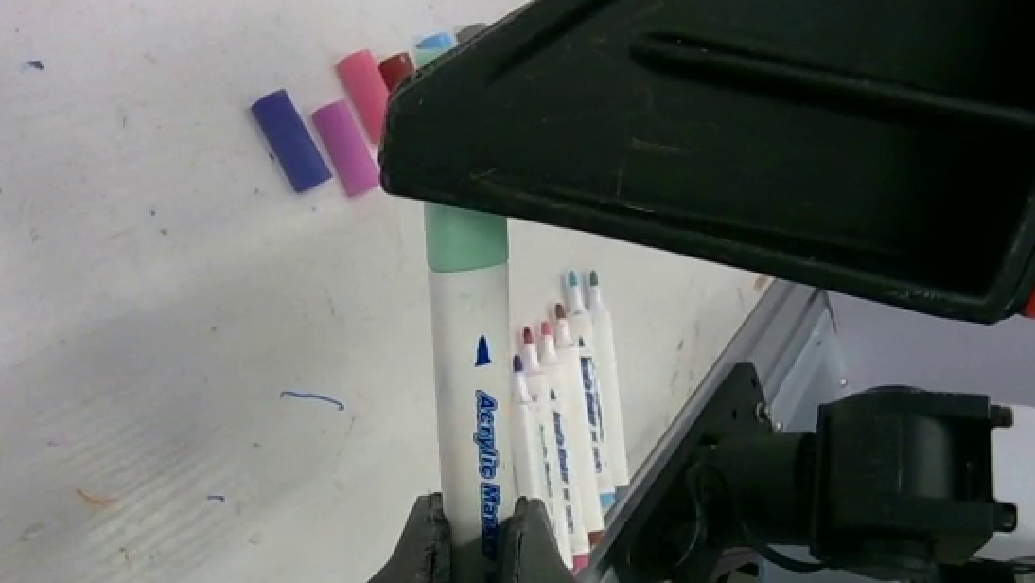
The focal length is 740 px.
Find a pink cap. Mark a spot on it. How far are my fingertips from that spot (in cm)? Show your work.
Where the fingertips would meet: at (500, 510), depth ≈ 14.8 cm
Pink cap: at (350, 156), depth ≈ 25.0 cm
Forward = object depth − fingertip depth = 25.0 − 14.8 = 10.2 cm
Right of the fingertips ≈ -5.7 cm
Down from the fingertips ≈ -10.3 cm
Distance = √(forward² + right² + down²) = √(10.2² + (-5.7)² + (-10.3)²) = 15.6 cm
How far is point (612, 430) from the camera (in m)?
0.36
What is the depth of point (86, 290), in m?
0.19
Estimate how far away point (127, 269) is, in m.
0.20
